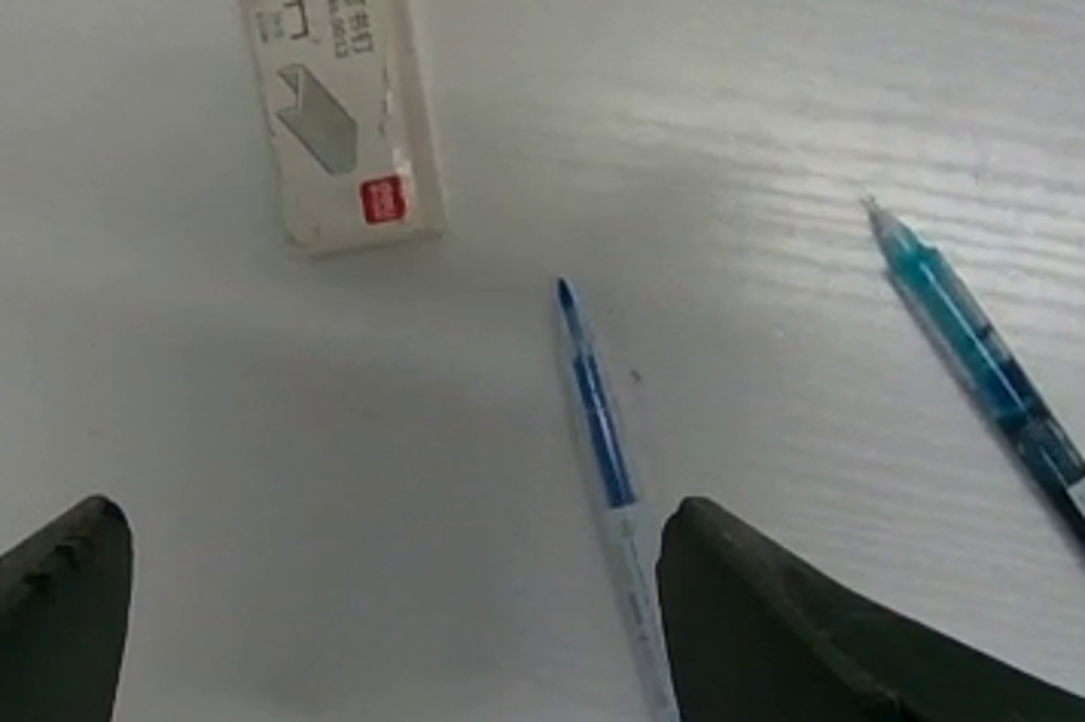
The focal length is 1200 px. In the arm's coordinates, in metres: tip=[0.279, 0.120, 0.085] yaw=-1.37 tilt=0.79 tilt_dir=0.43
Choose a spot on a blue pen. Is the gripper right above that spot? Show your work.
Blue pen: pixel (623, 516)
Where the gripper would land: (503, 420)
Error right in the image ≈ 0.025 m
Error up in the image ≈ -0.018 m
Image right, in the arm's axes = (cos(yaw), sin(yaw)) = (cos(-1.37), sin(-1.37)) = (0.199, -0.980)
Image up, in the arm's axes = (-sin(yaw), cos(yaw)) = (0.980, 0.199)
Move = error right * image right + error up * image up = 0.025 * (0.199, -0.980) + (-0.018) * (0.980, 0.199) = (-0.013, -0.028) m
New position = tip + move = (0.279, 0.120) + (-0.013, -0.028) = (0.266, 0.092) m
Length of the move = sqrt((-0.013)^2 + (-0.028)^2) = 0.031 m
Lined up (within 0.02 m)? 0.031 >= 0.02, so no
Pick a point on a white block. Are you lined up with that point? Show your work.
White block: pixel (339, 105)
Where the gripper would land: (503, 420)
Error right in the image ≈ -0.029 m
Error up in the image ≈ 0.063 m
Image right, in the arm's axes = (cos(yaw), sin(yaw)) = (cos(-1.37), sin(-1.37)) = (0.199, -0.980)
Image up, in the arm's axes = (-sin(yaw), cos(yaw)) = (0.980, 0.199)
Move = error right * image right + error up * image up = -0.029 * (0.199, -0.980) + 0.063 * (0.980, 0.199) = (0.056, 0.041) m
New position = tip + move = (0.279, 0.120) + (0.056, 0.041) = (0.335, 0.161) m
Length of the move = sqrt(0.056^2 + 0.041^2) = 0.069 m
Lined up (within 0.02 m)? 0.069 >= 0.02, so no
